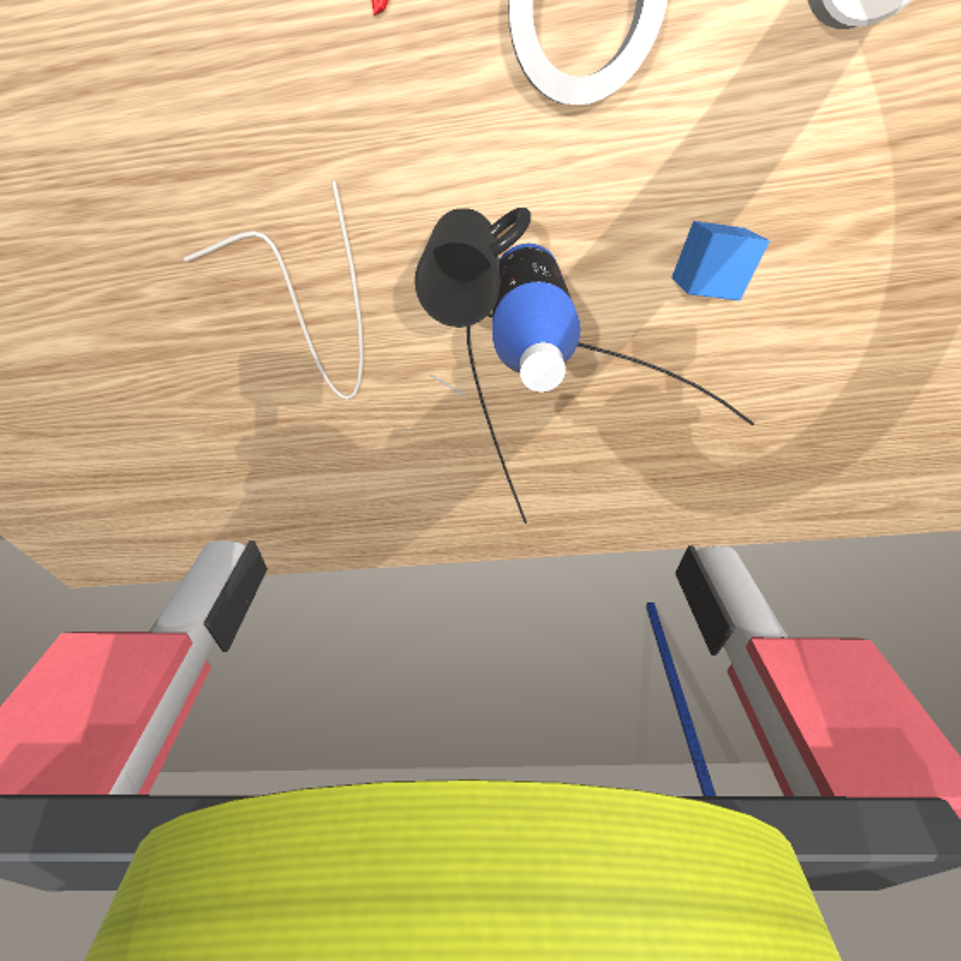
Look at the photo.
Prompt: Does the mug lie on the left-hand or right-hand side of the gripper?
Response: Left, as far as I can tell.

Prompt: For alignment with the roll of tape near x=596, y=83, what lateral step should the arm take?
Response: Should be 8.9 cm right.

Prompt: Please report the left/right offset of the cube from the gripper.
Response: That's 20.9 cm right.

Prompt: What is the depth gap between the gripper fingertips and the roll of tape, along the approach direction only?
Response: Around 37.3 cm to go.

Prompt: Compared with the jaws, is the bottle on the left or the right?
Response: Right!

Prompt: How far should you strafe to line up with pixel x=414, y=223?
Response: My estimate is 5.9 cm left.

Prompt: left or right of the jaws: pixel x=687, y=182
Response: Looks like right.

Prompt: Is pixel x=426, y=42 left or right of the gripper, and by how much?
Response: Around 3.8 cm left.

